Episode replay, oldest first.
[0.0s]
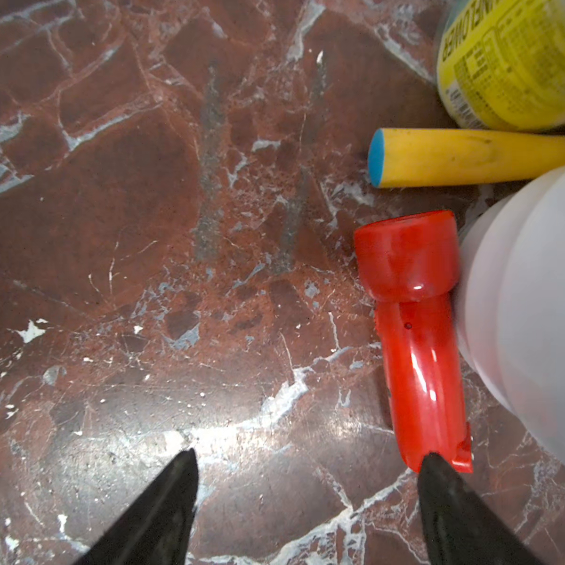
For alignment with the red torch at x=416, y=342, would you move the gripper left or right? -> right
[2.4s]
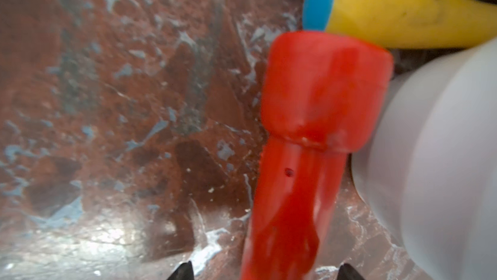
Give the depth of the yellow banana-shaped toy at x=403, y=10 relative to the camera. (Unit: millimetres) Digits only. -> 82
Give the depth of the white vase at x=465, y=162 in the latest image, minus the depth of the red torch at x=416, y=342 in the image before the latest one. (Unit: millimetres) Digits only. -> -83
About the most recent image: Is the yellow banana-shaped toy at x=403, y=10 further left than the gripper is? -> no
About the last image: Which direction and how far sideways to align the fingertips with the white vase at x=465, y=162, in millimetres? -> right: 62
